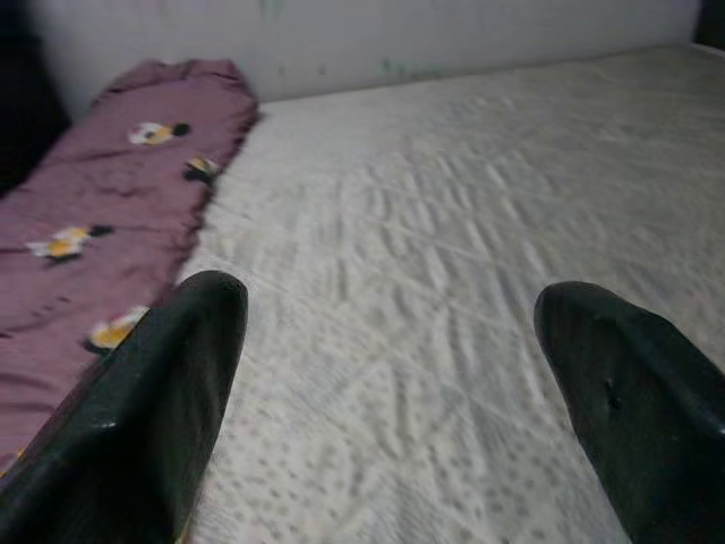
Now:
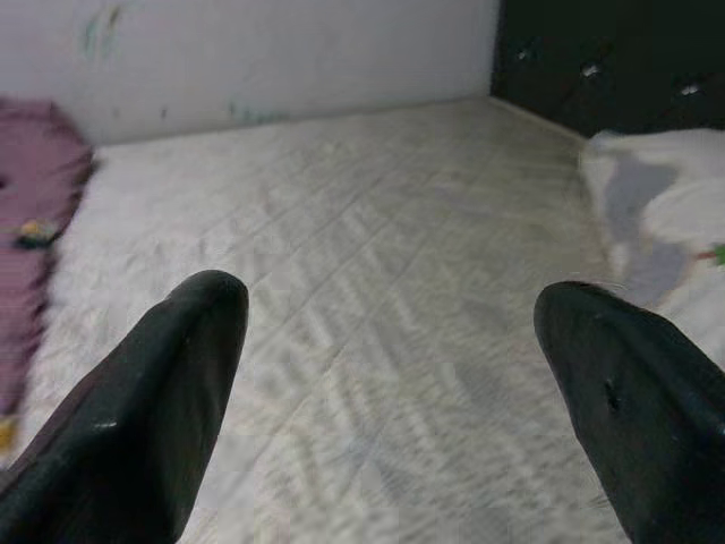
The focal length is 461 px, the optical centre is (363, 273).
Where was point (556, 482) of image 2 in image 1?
hidden
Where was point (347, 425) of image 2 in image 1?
[450, 367]
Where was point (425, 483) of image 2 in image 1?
[530, 442]
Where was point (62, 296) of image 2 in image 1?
[213, 222]
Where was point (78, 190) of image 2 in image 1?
[241, 137]
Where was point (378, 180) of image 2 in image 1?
[531, 132]
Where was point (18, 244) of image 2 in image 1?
[186, 175]
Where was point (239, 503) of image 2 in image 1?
[326, 420]
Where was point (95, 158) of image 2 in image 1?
[259, 110]
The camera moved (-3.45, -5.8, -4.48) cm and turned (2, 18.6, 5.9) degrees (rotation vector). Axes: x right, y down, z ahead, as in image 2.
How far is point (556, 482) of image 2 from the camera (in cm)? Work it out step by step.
Match in image 1: hidden, so can't triangulate
Depth by eye ≈ 43.4 cm
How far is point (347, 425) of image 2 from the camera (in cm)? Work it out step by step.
Match in image 1: (450, 367)
Lens distortion: small
Without the rotation = (450, 367) rotated by (-2, -18.6, -5.9) degrees = (309, 381)
Parallax in y = 381 - 425 = -44 px
Pixels from centre = 381 - 273 = 108 px
Depth = (focal length * move down - pixels from centre * move ahead) / parallax = (461 * (-5.8) - 108 * (-4.48)) / (-44) = (-2673.8 - (-483.84)) / (-44) = -2189.96 / (-44) = 49.8 cm
